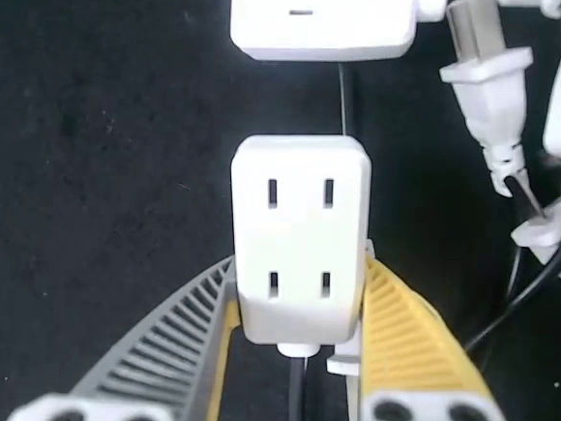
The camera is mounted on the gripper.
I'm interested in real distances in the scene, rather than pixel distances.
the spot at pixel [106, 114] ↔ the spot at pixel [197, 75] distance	1.5 inches.
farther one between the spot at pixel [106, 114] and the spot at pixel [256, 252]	The spot at pixel [106, 114].
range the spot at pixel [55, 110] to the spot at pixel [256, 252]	4.5 inches.
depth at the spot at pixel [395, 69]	5.2 inches.
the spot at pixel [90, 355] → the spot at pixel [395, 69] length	6.1 inches.
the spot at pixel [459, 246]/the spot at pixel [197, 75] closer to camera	The spot at pixel [459, 246].
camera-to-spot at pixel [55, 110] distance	6.7 inches.
